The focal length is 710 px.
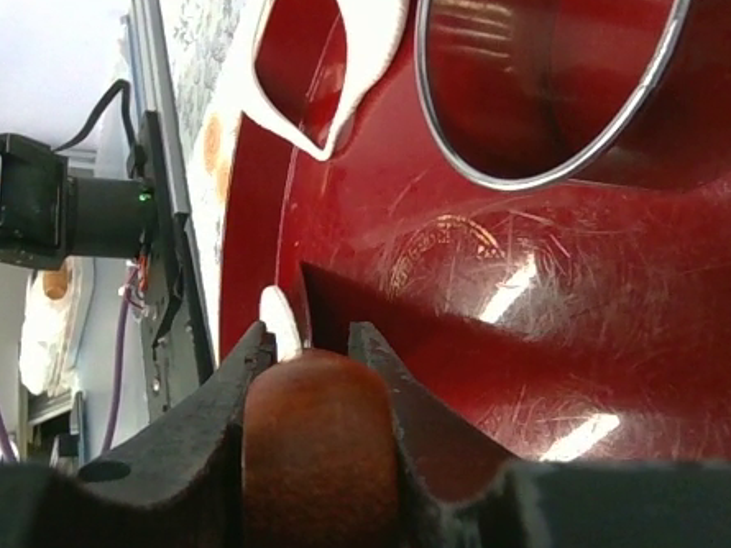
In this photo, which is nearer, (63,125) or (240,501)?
(240,501)

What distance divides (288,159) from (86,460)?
26.39 inches

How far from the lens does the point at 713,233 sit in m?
0.137

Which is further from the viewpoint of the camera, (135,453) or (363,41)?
(363,41)

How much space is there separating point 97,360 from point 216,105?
1.497 ft

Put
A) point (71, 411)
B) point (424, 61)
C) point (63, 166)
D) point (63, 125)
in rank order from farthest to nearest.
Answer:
point (71, 411), point (63, 125), point (63, 166), point (424, 61)

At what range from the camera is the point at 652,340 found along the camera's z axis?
5.82 inches

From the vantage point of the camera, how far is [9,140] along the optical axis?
0.464 m

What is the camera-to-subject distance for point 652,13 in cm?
14.6

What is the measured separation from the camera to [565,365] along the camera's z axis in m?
0.167

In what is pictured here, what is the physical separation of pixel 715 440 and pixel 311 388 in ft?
0.273

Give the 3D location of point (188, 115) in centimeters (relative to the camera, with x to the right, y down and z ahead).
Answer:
(-12.9, -11.5, 50.4)

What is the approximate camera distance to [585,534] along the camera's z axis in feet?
0.109

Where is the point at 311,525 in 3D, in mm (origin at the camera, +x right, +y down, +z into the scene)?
(-7, 31, 87)

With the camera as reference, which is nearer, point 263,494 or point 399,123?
point 263,494

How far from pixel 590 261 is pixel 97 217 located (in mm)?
437

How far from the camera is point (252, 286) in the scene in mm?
310

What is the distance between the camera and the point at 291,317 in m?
0.282

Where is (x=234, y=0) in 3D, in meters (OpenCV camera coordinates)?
(-0.081, -0.168, 0.424)

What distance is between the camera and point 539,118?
6.22 inches

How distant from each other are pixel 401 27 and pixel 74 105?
2.333 feet

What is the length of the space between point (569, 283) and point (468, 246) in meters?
0.038

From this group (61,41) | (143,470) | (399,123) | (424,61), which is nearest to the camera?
(143,470)
